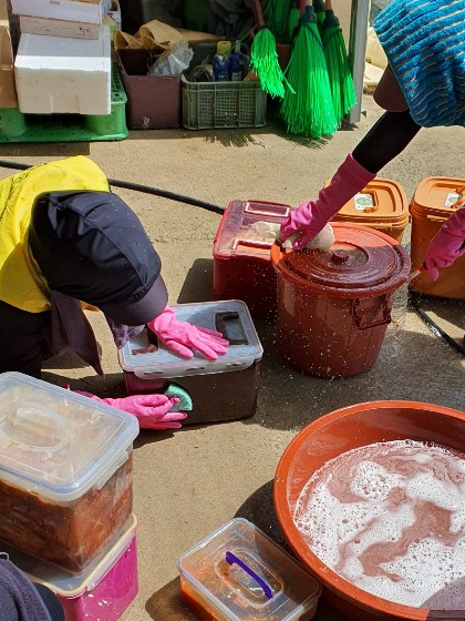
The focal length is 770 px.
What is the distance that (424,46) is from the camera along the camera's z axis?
2094 millimetres

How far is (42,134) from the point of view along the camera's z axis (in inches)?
174

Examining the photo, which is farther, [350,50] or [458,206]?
[350,50]

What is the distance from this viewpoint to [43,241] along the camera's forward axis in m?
2.08

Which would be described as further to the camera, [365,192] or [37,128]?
[37,128]

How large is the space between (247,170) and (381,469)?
2397 mm

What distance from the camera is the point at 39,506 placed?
1.58 metres

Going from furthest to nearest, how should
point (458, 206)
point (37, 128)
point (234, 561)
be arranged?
point (37, 128) > point (458, 206) > point (234, 561)

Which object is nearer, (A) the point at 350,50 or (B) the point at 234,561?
(B) the point at 234,561

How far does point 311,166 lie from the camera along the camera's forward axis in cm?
435

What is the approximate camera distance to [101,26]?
4.35 m

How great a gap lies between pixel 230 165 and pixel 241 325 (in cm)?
199

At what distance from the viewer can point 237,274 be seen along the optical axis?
2.92 meters

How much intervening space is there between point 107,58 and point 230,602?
3171 mm

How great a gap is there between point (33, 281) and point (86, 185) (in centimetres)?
37

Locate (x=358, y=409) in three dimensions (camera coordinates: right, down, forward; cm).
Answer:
(38, 30, 228)

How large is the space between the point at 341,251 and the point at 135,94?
2.39 meters

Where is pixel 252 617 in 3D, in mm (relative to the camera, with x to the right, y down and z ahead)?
(50, 752, 1834)

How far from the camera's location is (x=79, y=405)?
175 cm

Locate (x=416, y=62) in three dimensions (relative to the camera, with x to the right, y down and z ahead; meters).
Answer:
(0.50, -0.66, 2.12)

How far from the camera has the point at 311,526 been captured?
212cm

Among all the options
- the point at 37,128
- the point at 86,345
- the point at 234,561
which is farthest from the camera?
the point at 37,128

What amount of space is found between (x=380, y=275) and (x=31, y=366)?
1151 millimetres
